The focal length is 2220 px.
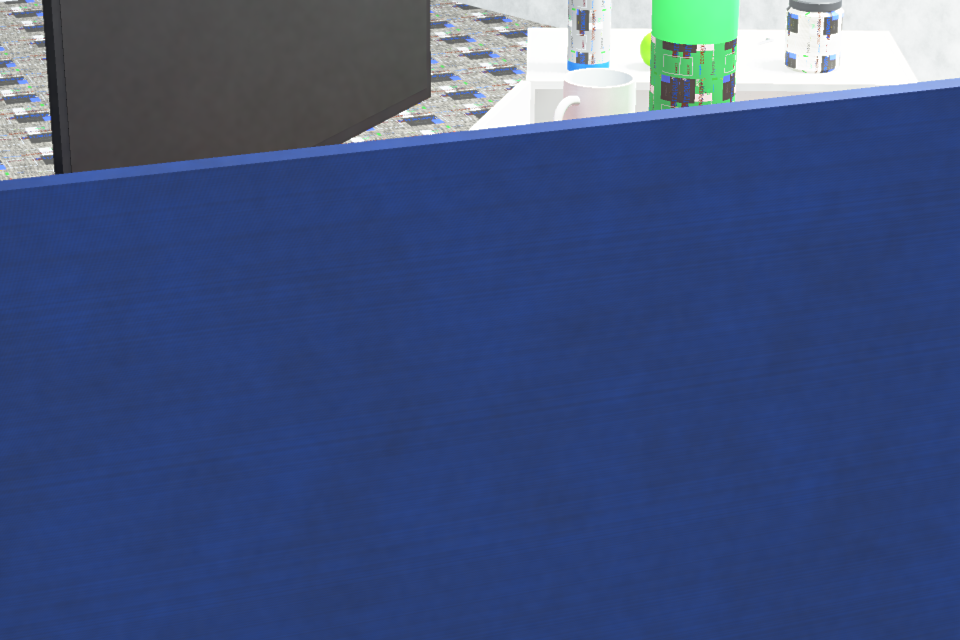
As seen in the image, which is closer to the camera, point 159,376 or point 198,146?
point 159,376

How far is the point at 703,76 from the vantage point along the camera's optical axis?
87.72 inches

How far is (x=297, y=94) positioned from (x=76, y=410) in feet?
1.752

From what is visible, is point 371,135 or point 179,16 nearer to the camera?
point 179,16

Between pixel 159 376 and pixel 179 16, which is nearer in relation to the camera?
pixel 159 376

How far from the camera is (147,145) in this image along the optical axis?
166.2 cm

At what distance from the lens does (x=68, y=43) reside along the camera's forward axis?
1553mm

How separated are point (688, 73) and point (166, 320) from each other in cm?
96.9

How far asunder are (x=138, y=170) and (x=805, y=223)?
0.467 meters

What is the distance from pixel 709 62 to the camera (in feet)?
7.297

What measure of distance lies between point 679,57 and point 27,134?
3.158 meters

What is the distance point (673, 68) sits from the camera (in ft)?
7.321

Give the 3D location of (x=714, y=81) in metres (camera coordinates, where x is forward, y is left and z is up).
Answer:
(2.234, -0.236, 0.240)

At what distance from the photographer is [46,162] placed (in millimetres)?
4924

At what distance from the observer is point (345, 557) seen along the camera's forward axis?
1489 millimetres

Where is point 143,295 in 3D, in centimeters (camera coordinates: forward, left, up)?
(137.2, 20.8, 1.5)

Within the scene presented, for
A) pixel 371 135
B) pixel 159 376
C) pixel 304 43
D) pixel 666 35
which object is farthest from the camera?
pixel 371 135

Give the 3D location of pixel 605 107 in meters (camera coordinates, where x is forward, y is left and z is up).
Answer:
(2.321, -0.131, 0.222)

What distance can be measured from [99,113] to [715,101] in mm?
824

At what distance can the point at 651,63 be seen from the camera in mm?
2261

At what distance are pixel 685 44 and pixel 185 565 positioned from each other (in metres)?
0.970

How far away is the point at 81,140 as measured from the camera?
158.6 centimetres

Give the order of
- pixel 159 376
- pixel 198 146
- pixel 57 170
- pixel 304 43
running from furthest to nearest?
pixel 304 43, pixel 198 146, pixel 57 170, pixel 159 376
